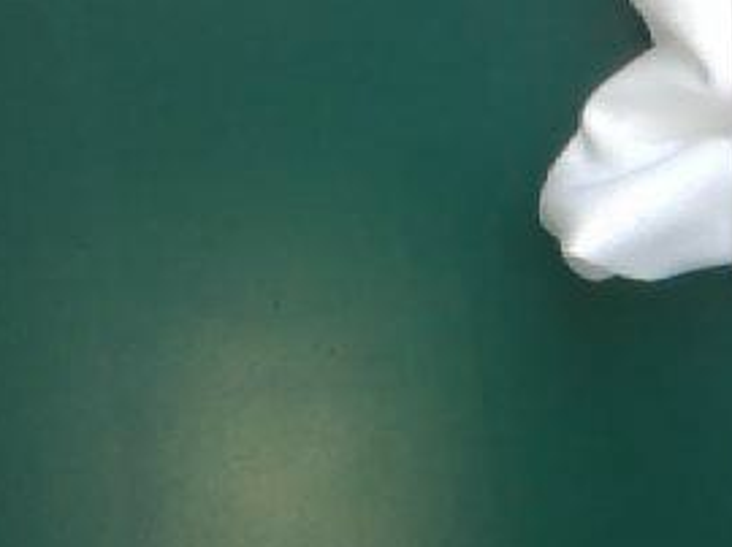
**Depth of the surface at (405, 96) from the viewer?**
Measured from the camera, the surface at (405, 96) is 27.2 cm away.

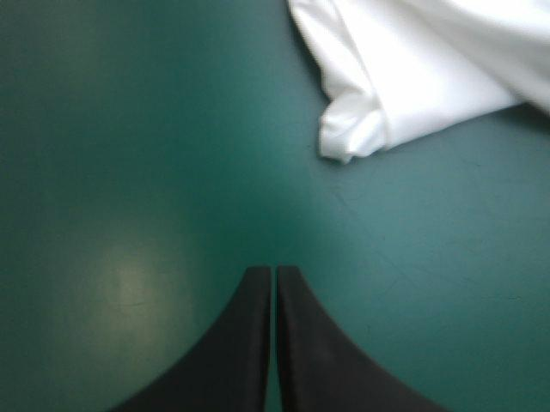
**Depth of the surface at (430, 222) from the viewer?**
Measured from the camera, the surface at (430, 222) is 28.0 cm away.

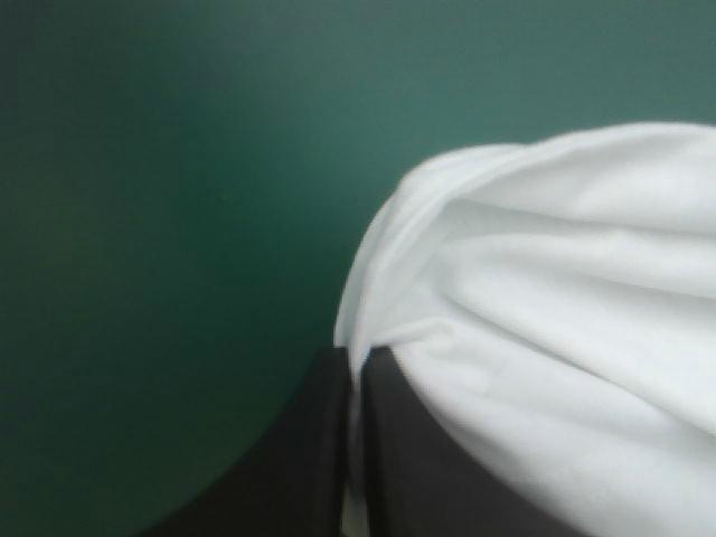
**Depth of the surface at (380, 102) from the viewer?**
Measured from the camera, the surface at (380, 102) is 17.8 cm away.

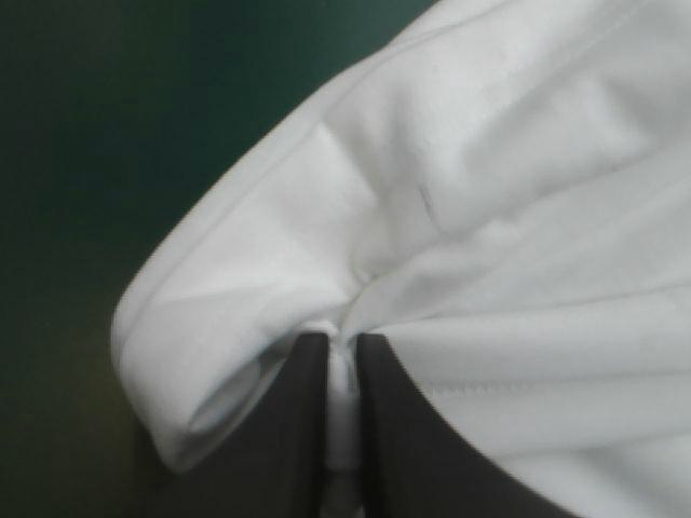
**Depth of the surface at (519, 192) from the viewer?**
Measured from the camera, the surface at (519, 192) is 12.8 cm away.

